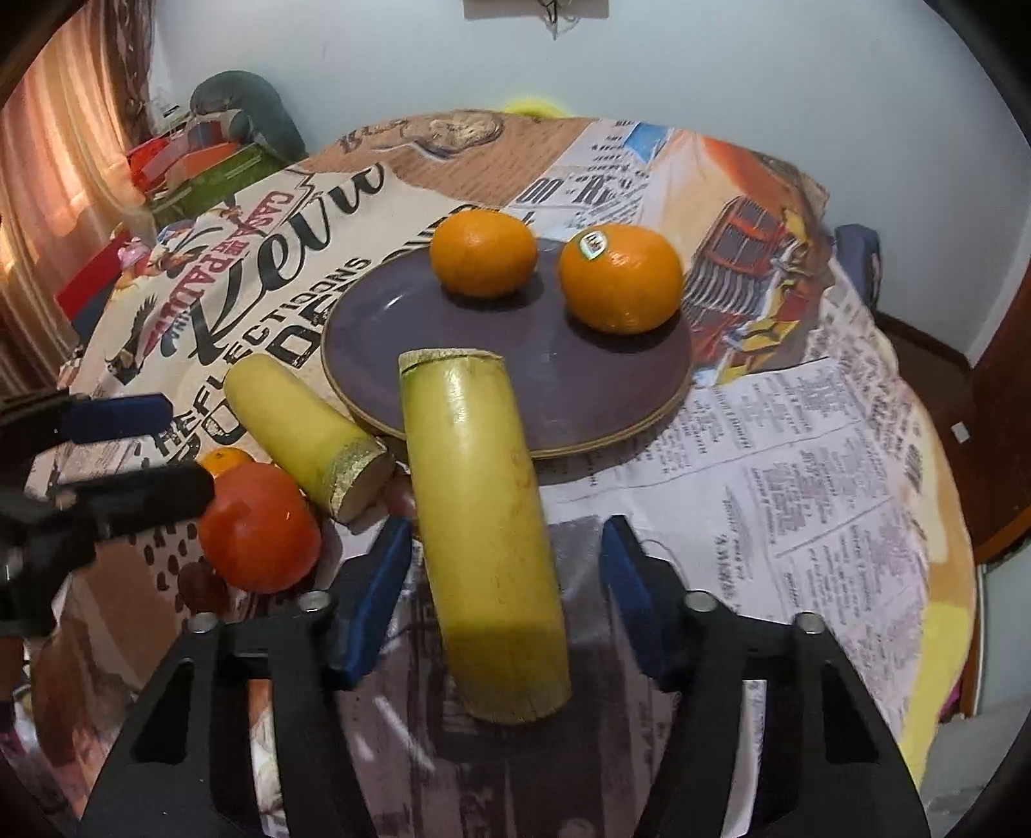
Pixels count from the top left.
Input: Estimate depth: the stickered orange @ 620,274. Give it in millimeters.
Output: 171 millimeters
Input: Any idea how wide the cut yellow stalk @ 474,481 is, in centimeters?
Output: 3.4 centimeters
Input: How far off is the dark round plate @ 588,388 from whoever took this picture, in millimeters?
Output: 179 millimeters
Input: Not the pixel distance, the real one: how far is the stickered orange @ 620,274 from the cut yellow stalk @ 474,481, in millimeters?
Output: 125 millimeters
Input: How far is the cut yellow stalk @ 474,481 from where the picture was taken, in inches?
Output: 4.1 inches
